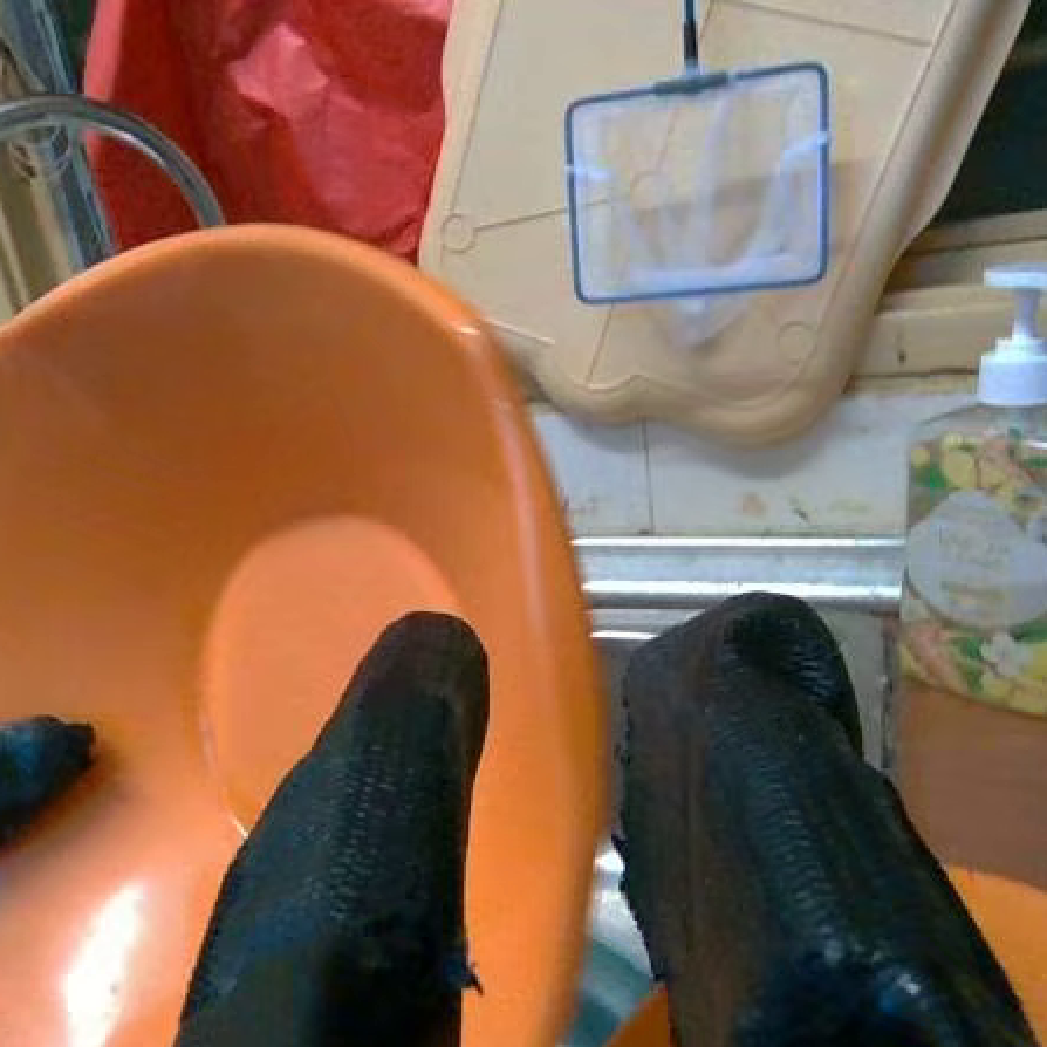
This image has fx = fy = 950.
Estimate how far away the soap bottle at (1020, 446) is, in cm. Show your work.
True size ≈ 18.1 cm
Edge pixels: (989, 702), (1043, 265)
Apparent size = sqrt((1043 - 989)^2 + (702 - 265)^2) = 440 px
Depth = focal length * true size / apparent size = 950 * 18.1 / 440 = 39.1 cm
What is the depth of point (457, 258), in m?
0.569
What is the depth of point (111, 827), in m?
0.249
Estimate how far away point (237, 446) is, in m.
0.232
